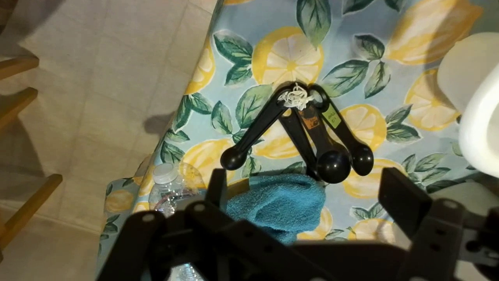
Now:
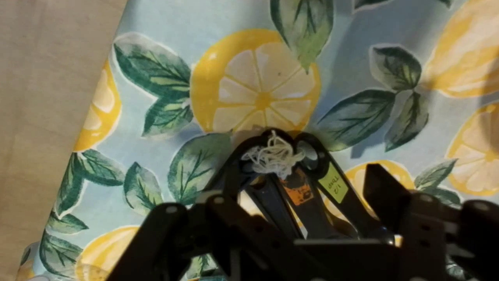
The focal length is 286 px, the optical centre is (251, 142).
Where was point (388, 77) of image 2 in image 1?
[363, 52]
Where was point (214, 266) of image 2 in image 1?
[258, 170]
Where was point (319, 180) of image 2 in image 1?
[322, 113]
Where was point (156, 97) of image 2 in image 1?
[234, 64]
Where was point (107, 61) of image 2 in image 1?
[209, 44]
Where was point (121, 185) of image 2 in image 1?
[210, 114]
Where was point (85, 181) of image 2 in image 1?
[191, 111]
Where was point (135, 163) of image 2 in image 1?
[219, 101]
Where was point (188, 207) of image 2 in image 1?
[245, 129]
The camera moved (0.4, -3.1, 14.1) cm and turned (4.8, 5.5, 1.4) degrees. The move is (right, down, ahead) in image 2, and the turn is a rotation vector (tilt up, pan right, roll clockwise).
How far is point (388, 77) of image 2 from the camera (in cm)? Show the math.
Same point in image 1: (363, 52)
Lens distortion: small
With the camera's turn undone = (363, 52) rotated by (-4.8, -5.5, -1.4) degrees = (328, 78)
Parallax in x = 328 - 388 = -60 px
Pixels from centre = 328 - 251 = 77 px
Depth = (focal length * move right - pixels from centre * move ahead) / parallax = (286 * 0.4 - 77 * 14.1) / (-60) = (114.4 - 1085.7) / (-60) = -971.3 / (-60) = 16.2 cm
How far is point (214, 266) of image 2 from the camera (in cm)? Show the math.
Same point in image 1: (258, 170)
Lens distortion: small
With the camera's turn undone = (258, 170) rotated by (-4.8, -5.5, -1.4) degrees = (231, 195)
Parallax in y = 195 - 266 = -71 px
Pixels from centre = 195 - 142 = 53 px
Depth = (focal length * move down - pixels from centre * move ahead) / parallax = (286 * (-3.1) - 53 * 14.1) / (-71) = (-886.6 - 747.3) / (-71) = -1633.9 / (-71) = 23.0 cm
